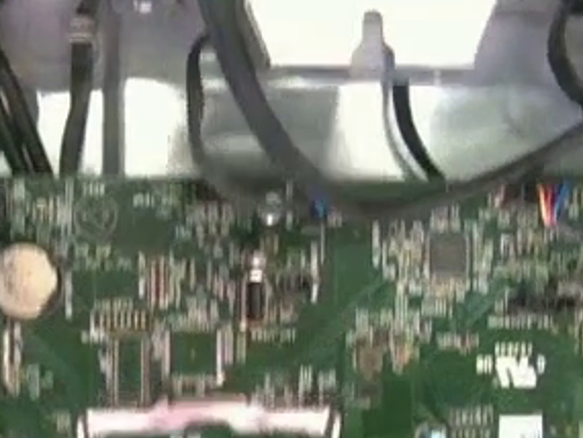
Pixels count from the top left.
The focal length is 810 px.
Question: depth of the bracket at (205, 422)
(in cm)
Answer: 22.5

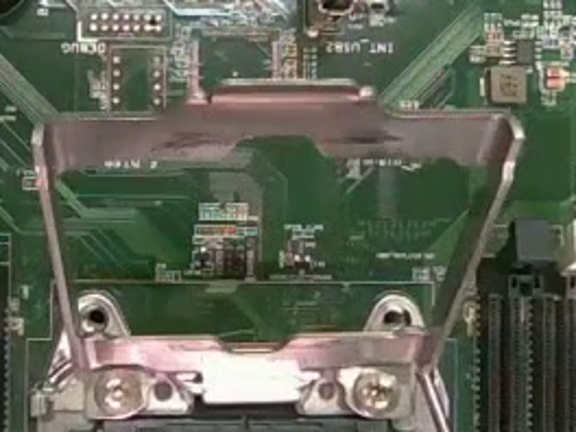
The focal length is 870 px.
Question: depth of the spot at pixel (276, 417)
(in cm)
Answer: 15.6

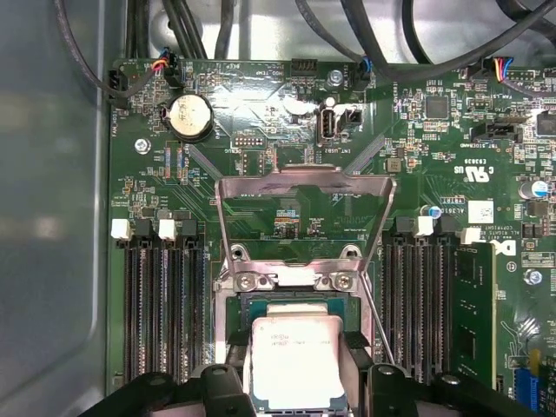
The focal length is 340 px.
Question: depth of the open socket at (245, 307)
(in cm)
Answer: 16.4

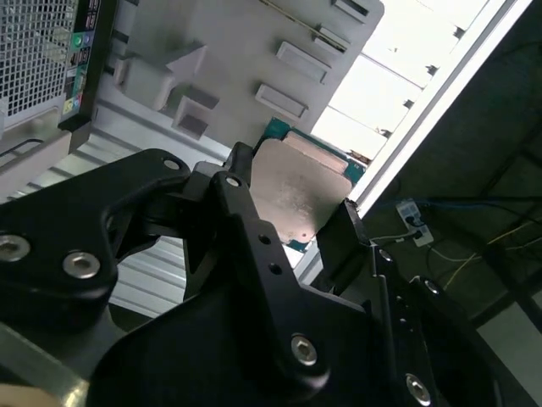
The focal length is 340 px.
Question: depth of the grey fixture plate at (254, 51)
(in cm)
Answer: 34.5

